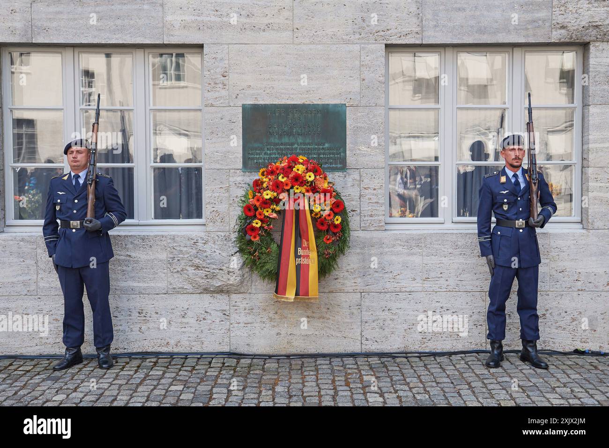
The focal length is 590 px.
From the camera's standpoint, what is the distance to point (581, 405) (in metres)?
4.62

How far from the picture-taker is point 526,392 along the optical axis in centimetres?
486

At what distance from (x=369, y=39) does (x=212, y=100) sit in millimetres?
1693

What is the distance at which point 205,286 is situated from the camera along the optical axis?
234 inches

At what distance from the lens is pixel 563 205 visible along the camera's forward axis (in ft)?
20.5

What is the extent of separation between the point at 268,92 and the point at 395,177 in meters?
1.61

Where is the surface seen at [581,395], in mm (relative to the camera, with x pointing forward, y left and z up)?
(4816, -2272, -1407)

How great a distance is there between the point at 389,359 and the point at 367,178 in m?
1.82

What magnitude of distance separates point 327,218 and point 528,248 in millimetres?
1885

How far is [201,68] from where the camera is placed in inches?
240

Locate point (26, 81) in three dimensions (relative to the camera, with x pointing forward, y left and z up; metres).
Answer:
(6.07, 2.87, 1.47)

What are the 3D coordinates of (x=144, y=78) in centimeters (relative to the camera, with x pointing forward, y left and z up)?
(608, 166, 150)

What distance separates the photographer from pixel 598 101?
596 cm

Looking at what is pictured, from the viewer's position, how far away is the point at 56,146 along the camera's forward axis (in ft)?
20.1

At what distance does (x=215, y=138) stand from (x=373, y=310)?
2377 millimetres

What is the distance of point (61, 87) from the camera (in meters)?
6.10

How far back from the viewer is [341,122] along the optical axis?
19.4 feet
